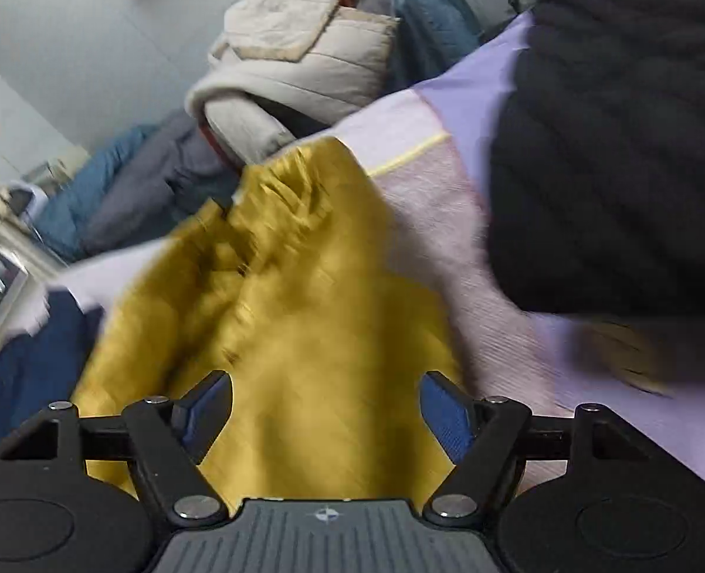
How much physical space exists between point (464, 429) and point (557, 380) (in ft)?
0.338

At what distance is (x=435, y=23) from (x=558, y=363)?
0.688 m

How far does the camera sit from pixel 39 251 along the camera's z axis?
1.065m

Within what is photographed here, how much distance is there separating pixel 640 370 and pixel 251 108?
74.0 cm

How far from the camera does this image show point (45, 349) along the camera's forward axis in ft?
1.719

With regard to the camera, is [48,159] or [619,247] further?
[48,159]

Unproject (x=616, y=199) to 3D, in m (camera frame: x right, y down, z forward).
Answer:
(0.081, -0.026, 0.114)

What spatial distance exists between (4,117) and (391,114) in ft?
8.340

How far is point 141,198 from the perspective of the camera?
1142 millimetres

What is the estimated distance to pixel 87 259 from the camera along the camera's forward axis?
1.419m

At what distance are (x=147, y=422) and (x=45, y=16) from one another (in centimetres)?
225.1

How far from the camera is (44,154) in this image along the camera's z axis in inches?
77.35

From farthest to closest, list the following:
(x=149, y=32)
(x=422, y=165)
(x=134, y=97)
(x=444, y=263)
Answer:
(x=134, y=97)
(x=149, y=32)
(x=422, y=165)
(x=444, y=263)

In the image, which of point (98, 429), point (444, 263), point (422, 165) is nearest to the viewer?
point (98, 429)

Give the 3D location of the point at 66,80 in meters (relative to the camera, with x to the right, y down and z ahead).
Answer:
(-1.441, -1.042, 1.692)

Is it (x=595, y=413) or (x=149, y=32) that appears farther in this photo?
(x=149, y=32)

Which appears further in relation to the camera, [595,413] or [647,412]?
[647,412]

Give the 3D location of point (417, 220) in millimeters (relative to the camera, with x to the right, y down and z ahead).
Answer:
(46, -46, 302)

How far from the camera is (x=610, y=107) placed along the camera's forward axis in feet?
0.360

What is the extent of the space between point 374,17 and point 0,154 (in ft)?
7.595

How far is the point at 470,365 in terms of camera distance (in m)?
0.212

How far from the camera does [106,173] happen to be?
1.656m

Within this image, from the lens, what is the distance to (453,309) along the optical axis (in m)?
0.239
